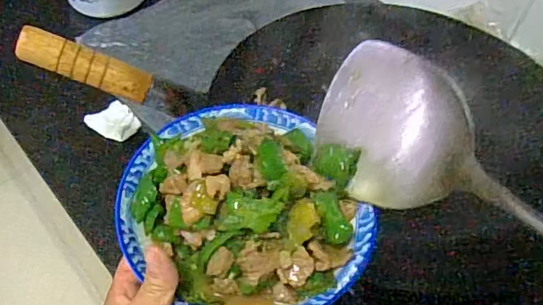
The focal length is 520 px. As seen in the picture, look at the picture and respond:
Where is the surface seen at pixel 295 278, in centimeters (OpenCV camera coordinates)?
(1.4, 8.0, 33.9)

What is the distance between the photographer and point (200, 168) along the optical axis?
35.3 cm

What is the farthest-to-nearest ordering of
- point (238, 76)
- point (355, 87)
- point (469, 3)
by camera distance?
point (469, 3) > point (238, 76) > point (355, 87)

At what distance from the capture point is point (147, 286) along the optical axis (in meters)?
0.311

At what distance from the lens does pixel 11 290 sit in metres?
1.607

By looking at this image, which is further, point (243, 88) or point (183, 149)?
point (243, 88)

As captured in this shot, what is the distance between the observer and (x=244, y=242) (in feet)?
1.097

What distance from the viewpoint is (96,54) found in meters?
0.461

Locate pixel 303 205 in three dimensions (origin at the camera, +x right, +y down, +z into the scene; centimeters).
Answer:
(1.9, 3.5, 35.1)

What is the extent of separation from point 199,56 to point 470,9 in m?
0.367

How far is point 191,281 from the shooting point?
0.342m

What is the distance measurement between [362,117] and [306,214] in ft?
0.250

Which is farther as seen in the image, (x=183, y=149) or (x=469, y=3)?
(x=469, y=3)

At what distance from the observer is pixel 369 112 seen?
36.4cm

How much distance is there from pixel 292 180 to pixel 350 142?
5.2 cm

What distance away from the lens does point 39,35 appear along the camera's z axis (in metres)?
0.436

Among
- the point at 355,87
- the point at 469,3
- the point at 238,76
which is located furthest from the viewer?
the point at 469,3

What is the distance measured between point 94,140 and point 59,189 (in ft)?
0.258

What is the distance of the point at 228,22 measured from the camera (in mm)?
823

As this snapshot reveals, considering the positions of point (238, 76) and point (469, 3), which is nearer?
point (238, 76)

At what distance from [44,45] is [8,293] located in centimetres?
147.1

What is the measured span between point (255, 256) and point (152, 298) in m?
0.071

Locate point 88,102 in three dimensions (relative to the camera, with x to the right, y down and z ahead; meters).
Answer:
(-0.253, -0.070, 0.690)
